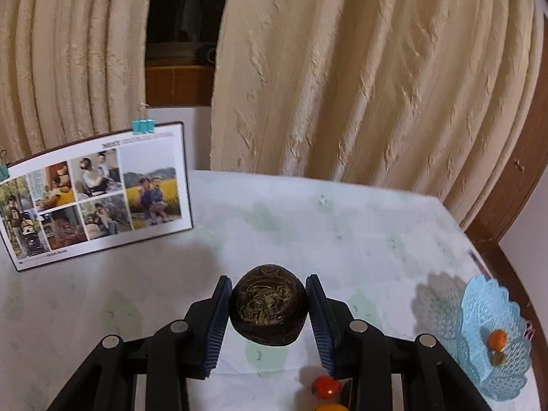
### If I put my fingers on the right side of the photo calendar, from the camera's view, are they between the photo calendar and the dark brown round fruit located at <268, 306>?
A: yes
B: no
A: yes

### With focus locked on the photo calendar, does the dark brown round fruit located at <268, 306> sit behind the focus or in front of the focus?
A: behind the focus
B: in front of the focus
B: in front of the focus

### Measured horizontally, which side edge of the photo is a shorter distance from the photo calendar: right or left?
A: left
B: right
A: left

